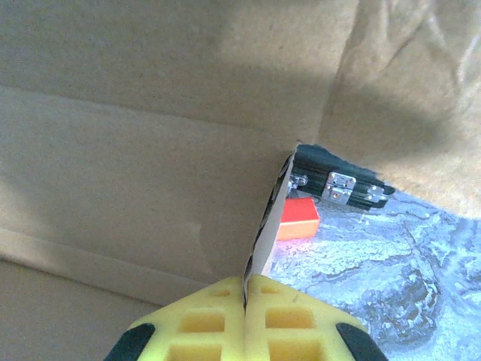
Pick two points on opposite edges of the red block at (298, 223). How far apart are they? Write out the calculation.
Physical span ≈ 3.9 cm
Edge pixels: (298, 198), (298, 238)
Span in pixels = 238 - 198 = 40 px
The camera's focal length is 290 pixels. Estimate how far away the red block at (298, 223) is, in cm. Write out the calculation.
Depth = focal length × physical span / span in pixels = 290 × 3.9 / 40 = 28.3 cm
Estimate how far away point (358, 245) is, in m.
0.293
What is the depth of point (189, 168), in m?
0.105
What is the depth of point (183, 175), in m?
0.108
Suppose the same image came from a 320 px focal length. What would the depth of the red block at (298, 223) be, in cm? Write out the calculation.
Depth = focal length × physical span / span in pixels = 320 × 3.9 / 40 = 31.2 cm
